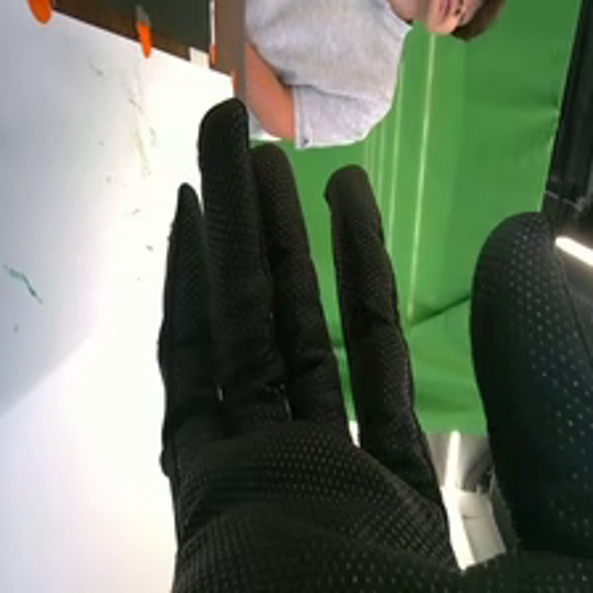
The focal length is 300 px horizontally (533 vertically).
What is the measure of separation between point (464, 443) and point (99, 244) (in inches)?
175.17

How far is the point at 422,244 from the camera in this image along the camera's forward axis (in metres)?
1.605

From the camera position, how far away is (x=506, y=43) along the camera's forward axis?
136.9 cm

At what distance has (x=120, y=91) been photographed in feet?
0.650

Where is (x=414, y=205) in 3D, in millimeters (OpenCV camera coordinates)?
(601, -263, 1561)

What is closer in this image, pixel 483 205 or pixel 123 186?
pixel 123 186

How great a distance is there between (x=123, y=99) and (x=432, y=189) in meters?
1.577

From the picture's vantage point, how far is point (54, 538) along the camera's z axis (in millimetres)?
168

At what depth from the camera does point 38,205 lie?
14.8cm

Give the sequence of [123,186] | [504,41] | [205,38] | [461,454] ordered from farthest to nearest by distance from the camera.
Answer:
[461,454] → [504,41] → [205,38] → [123,186]

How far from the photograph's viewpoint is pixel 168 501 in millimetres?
279

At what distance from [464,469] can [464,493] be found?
0.184 metres

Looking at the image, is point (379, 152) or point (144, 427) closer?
point (144, 427)

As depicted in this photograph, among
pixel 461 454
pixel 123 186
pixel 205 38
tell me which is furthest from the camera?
pixel 461 454

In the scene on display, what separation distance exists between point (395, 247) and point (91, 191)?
62.25 inches

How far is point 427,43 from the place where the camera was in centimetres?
138.5

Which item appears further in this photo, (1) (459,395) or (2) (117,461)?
(1) (459,395)

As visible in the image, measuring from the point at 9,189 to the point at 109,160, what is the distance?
6.2 centimetres

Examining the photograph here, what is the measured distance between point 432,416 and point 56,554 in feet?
6.301

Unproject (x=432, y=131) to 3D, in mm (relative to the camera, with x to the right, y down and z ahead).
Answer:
(659, -454, 1471)

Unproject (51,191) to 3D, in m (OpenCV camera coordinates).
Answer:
(-0.129, -0.030, 0.154)

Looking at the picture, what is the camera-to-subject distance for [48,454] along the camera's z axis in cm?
16.1

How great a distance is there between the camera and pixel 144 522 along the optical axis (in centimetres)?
24.5
